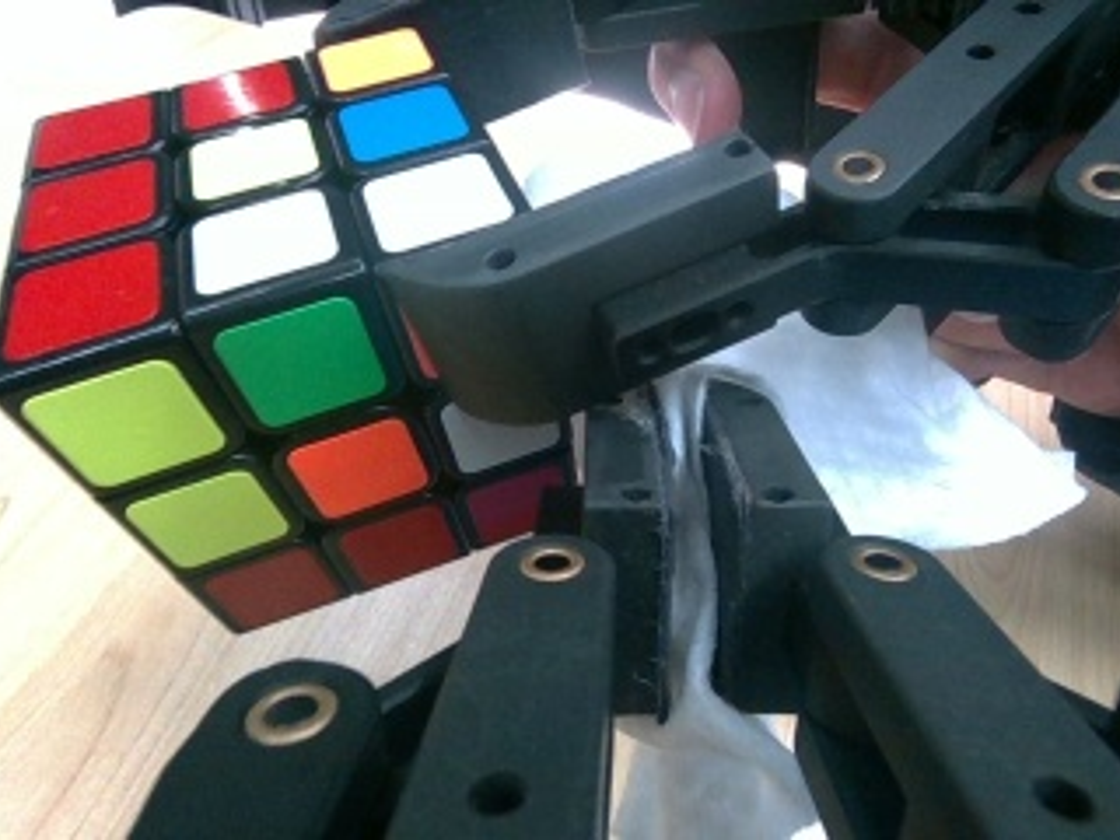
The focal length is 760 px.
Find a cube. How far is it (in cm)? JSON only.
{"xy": [246, 330], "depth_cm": 6.5}
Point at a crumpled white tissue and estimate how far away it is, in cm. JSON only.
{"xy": [873, 435], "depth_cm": 11.3}
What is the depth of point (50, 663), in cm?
19.3
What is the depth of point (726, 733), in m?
0.097
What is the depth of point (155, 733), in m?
0.185
